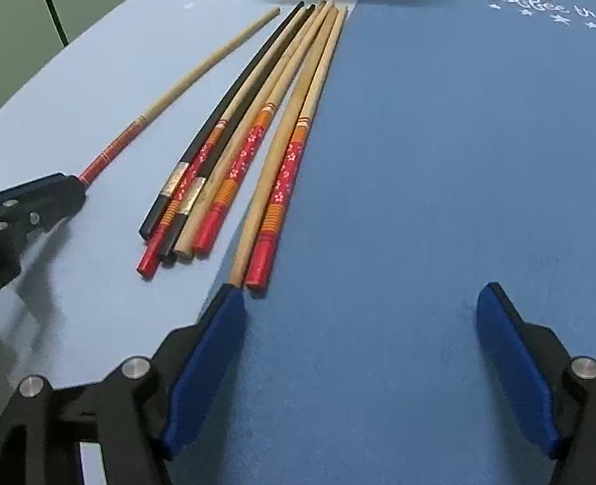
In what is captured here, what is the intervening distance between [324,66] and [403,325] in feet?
0.506

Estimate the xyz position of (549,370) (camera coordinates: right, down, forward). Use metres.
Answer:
(0.051, 0.029, 0.067)

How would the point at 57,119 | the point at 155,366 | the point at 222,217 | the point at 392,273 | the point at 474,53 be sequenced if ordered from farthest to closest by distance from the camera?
the point at 57,119
the point at 474,53
the point at 222,217
the point at 392,273
the point at 155,366

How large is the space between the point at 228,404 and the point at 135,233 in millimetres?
87

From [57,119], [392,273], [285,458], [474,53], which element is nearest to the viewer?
[285,458]

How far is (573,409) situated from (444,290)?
6.8 centimetres

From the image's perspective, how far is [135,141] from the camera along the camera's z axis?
0.203m

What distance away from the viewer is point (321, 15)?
0.251 m

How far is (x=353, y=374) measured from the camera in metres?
0.112

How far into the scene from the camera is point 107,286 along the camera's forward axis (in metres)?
0.148

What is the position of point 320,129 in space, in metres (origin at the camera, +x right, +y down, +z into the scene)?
(0.010, -0.053, 0.179)

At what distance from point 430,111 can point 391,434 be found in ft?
0.476

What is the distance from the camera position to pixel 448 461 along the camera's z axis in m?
0.091

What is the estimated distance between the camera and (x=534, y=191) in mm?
136

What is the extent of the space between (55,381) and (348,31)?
262 mm

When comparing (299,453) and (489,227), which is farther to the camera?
(489,227)

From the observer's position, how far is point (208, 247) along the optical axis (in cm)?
14.7

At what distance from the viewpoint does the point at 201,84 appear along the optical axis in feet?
0.741

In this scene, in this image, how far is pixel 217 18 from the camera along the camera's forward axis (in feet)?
0.954

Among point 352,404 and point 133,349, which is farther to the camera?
point 133,349

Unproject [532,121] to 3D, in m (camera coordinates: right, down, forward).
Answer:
(0.113, -0.057, 0.159)

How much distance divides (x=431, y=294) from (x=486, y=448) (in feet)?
0.175

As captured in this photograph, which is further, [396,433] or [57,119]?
[57,119]
